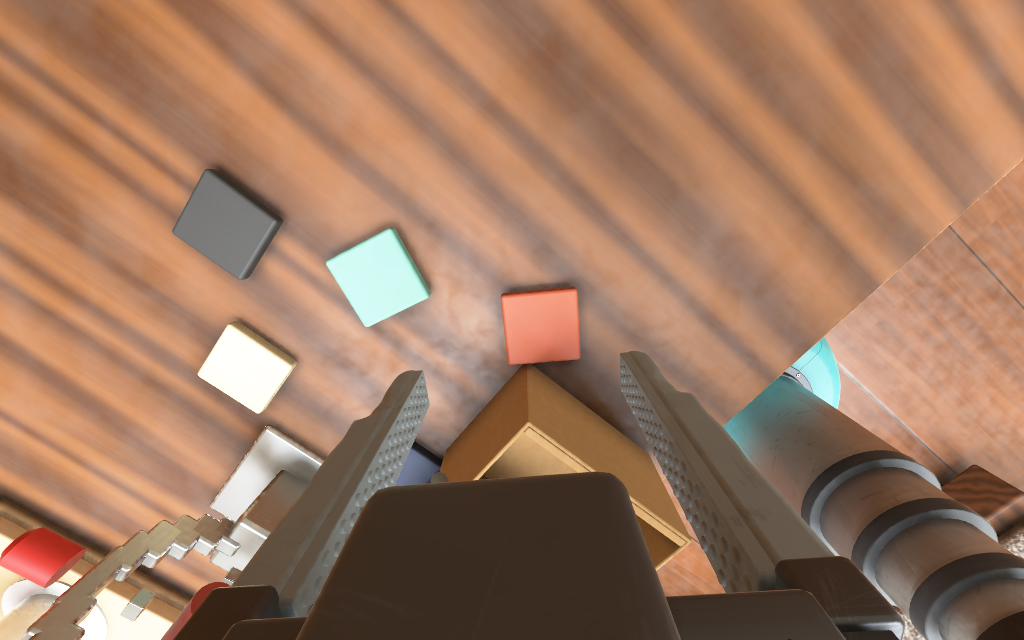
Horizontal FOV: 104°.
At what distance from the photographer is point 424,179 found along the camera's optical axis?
0.306 metres

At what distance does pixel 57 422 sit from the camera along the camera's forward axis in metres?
0.377

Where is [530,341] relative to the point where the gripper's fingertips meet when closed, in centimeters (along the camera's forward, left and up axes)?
(16.4, -1.1, 0.7)

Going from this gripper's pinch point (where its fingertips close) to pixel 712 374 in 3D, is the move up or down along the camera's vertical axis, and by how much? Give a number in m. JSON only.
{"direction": "down", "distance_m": 0.023}

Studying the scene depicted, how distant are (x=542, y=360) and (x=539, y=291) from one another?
0.059m

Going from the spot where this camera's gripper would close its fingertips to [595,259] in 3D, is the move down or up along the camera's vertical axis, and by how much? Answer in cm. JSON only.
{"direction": "up", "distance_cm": 7.4}

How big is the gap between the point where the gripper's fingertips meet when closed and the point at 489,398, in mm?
201

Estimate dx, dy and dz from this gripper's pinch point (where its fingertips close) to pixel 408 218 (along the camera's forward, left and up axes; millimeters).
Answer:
(148, 86, 105)

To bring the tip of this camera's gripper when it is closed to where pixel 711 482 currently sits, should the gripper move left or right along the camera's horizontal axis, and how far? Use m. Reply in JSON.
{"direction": "right", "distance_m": 0.040}

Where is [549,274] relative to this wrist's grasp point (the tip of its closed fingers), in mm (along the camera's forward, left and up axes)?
(159, -26, 62)

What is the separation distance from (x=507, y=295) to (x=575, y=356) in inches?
3.03

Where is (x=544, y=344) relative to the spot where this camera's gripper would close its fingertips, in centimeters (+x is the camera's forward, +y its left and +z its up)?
(16.5, -2.3, 0.4)

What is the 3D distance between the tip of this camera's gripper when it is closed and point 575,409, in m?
0.180

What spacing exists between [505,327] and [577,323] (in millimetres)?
59

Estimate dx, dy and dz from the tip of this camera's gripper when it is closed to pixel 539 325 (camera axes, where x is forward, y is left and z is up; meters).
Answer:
(0.160, -0.018, 0.020)

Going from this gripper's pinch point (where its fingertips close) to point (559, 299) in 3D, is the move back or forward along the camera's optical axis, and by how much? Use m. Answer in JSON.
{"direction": "forward", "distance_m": 0.153}

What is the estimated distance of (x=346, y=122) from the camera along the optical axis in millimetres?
296

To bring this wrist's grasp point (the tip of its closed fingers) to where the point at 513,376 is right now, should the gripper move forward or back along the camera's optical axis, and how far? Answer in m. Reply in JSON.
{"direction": "forward", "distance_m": 0.181}

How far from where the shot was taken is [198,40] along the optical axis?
0.925 feet

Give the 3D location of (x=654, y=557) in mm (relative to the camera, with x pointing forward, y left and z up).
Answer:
(293, -105, -175)
